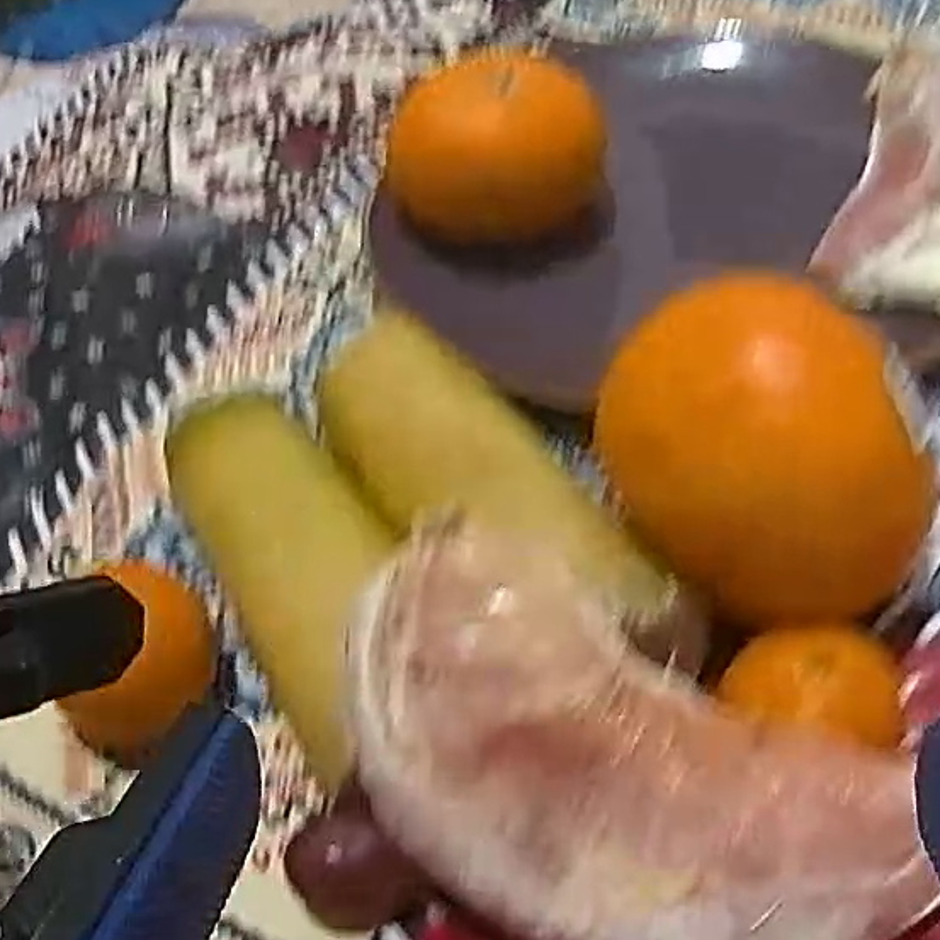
What is the maximum extent of the tiny orange?
=> 3.0 cm.
How far does the peeled pomelo wedge lie from the point of view of this shot?
=> 15.0 cm.
